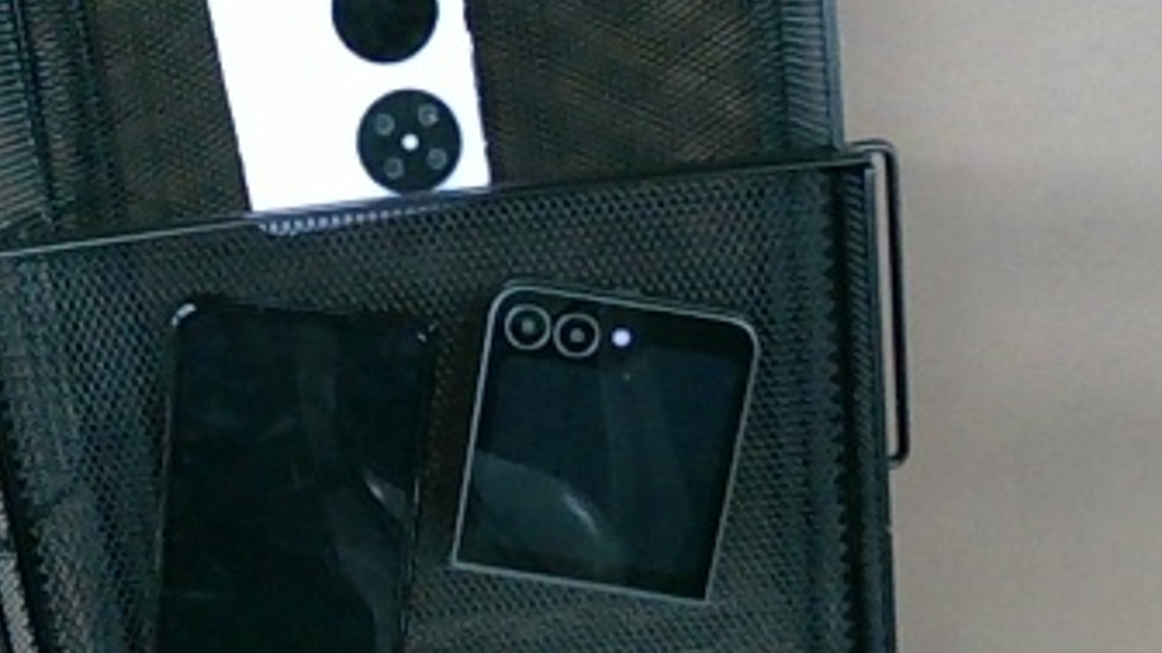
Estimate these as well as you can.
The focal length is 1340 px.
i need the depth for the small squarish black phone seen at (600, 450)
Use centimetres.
Its depth is about 36.0 centimetres.
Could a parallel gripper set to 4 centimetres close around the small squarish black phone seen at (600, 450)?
Nope.
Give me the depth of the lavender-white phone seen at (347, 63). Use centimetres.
The depth is 39.4 centimetres.
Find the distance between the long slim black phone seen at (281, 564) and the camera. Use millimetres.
It's roughly 373 millimetres from the lens.
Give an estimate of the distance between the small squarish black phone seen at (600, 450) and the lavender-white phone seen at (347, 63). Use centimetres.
The distance is about 13.5 centimetres.
